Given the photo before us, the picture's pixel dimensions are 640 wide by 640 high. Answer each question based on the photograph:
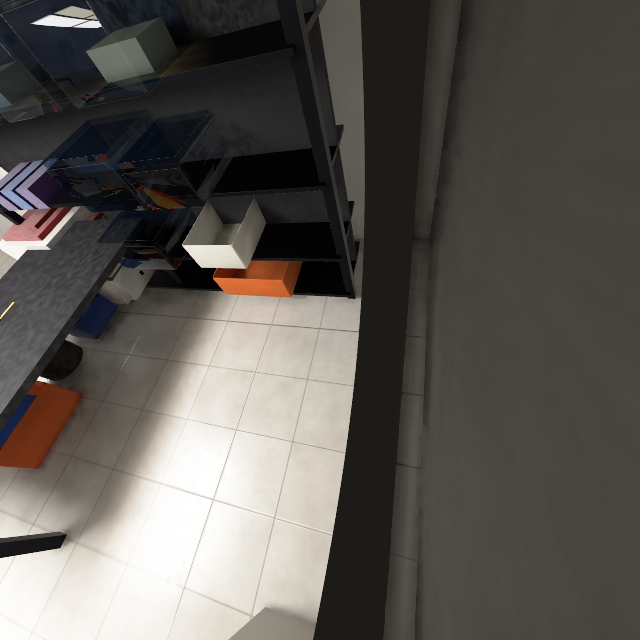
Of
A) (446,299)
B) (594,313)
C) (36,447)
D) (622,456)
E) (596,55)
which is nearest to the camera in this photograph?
(622,456)

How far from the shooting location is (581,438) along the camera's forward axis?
0.682ft

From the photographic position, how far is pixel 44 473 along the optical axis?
202.7 centimetres

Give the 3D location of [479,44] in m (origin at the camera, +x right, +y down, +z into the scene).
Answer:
(0.410, -0.709, 0.735)

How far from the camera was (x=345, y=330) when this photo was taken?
6.827 ft

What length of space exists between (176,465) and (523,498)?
2.07 meters

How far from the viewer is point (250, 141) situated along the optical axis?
160.7 cm

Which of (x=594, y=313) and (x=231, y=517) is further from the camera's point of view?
(x=231, y=517)

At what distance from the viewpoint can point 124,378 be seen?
90.62 inches

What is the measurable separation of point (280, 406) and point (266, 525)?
0.65 meters

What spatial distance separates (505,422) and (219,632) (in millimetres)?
1868

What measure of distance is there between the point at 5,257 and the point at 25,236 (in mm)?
2497

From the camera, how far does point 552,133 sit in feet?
0.95

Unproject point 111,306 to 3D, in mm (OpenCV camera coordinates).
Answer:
(-1960, -127, 2686)

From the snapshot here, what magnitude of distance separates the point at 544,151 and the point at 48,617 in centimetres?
281.5

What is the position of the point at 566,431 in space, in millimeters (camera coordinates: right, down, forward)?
(196, 89, 227)

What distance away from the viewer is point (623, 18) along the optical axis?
19.6 cm

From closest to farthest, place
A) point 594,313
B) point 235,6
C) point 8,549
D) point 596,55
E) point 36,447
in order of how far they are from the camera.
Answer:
point 594,313
point 596,55
point 235,6
point 8,549
point 36,447

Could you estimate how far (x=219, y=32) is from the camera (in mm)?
1217

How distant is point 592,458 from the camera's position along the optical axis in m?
0.20

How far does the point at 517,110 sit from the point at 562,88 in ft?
0.50

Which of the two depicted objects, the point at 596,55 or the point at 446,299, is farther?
the point at 446,299

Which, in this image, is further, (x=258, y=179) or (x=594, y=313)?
(x=258, y=179)
